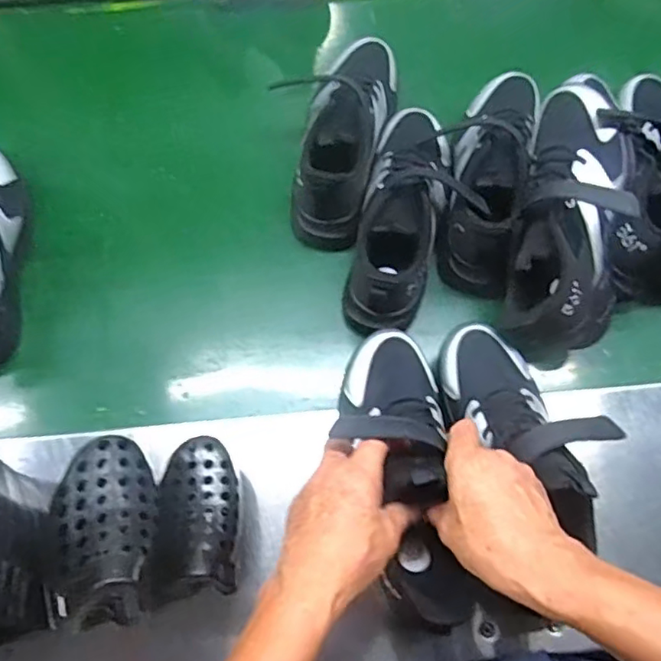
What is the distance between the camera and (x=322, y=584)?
368 millimetres

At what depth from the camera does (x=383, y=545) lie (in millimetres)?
406

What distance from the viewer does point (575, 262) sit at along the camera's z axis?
554 millimetres

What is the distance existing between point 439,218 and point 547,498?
0.328 m

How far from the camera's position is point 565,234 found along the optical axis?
545 mm

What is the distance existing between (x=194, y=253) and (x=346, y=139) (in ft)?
0.697

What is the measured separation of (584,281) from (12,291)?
58.7 centimetres

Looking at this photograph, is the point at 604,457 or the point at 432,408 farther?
the point at 604,457

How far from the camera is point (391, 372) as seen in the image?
55.5 cm

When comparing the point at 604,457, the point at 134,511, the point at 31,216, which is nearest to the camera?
the point at 134,511

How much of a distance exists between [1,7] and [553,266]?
2.517 feet

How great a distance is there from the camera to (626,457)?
0.579 m

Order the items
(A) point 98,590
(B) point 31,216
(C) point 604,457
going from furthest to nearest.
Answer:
(B) point 31,216
(C) point 604,457
(A) point 98,590

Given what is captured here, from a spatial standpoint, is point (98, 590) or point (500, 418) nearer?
point (98, 590)

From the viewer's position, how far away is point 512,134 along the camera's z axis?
1.939 feet

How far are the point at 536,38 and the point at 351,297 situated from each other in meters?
0.509

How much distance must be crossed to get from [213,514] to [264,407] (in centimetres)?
17.1

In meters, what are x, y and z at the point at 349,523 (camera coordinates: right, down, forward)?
(0.013, 0.129, 0.393)

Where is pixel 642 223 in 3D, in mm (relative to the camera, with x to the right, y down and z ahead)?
(306, -105, 577)

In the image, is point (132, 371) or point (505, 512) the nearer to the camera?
point (505, 512)

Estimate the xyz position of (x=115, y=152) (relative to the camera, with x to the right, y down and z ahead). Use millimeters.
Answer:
(-256, -212, 703)

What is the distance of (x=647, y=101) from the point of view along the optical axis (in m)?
0.668

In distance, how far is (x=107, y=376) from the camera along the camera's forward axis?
0.624 metres
